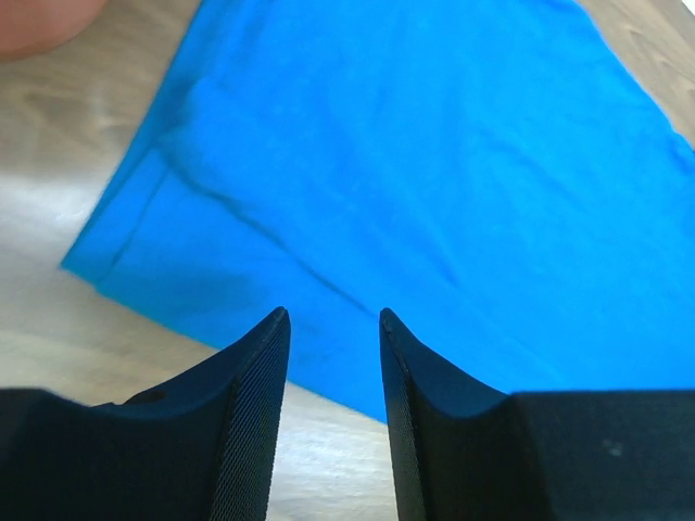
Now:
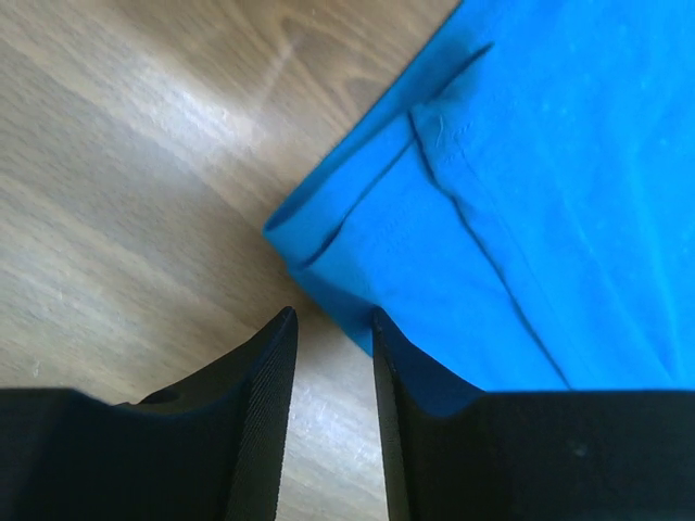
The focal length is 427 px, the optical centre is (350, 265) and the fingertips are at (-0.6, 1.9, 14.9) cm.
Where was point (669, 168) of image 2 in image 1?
[394, 130]
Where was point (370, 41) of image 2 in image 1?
[109, 95]
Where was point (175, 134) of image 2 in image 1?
out of view
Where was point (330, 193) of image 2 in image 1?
[111, 220]
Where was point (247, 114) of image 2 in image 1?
[19, 177]
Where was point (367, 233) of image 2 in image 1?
[152, 243]
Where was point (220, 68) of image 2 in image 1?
out of view
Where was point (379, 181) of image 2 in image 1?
[151, 200]
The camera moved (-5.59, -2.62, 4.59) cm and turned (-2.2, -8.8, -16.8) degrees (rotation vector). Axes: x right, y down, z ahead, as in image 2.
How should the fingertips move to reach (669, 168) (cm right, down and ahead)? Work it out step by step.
Match in image 1: (394, 130)
Lens distortion: small
With the camera's turn undone = (394, 130) rotated by (2.2, 8.8, 16.8) degrees = (504, 136)
Shift in x = 504 − 669 = -165 px
Pixels from centre = 504 − 350 = 154 px
Depth = (focal length × move right − pixels from centre × move ahead) ÷ shift = (427 × (-5.59) − 154 × 4.59) ÷ (-165) = (-2386.93 − 706.86) ÷ (-165) = -3093.79 ÷ (-165) = 18.8 cm
Right of the camera ≈ 14.3 cm
Down from the camera ≈ -4.3 cm
Offset = (right, down, depth) − fingertips = (14.3, -4.3, 18.8) − (-0.6, 1.9, 14.9) = (14.9, -6.2, 3.9) cm
If I closed now, would that point be between the fingertips? no
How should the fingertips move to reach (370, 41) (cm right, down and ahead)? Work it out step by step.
Match in image 1: (109, 95)
Lens distortion: small
With the camera's turn undone = (109, 95) rotated by (2.2, 8.8, 16.8) degrees = (242, 36)
Shift in x = 242 − 370 = -128 px
Pixels from centre = 242 − 350 = -108 px
Depth = (focal length × move right − pixels from centre × move ahead) ÷ shift = (427 × (-5.59) − (-108) × 4.59) ÷ (-128) = (-2386.93 − (-495.72)) ÷ (-128) = -1891.21 ÷ (-128) = 14.8 cm
Right of the camera = (x − centre x) × depth ÷ focal length = (370 − 350) × 14.8 ÷ 427 = 0.7 cm
Down from the camera = (y − centre y) × depth ÷ focal length = (41 − 265) × 14.8 ÷ 427 = -7.8 cm
Offset = (right, down, depth) − fingertips = (0.7, -7.8, 14.8) − (-0.6, 1.9, 14.9) = (1.3, -9.7, -0.1) cm
If I closed now, would that point be between the fingertips? no
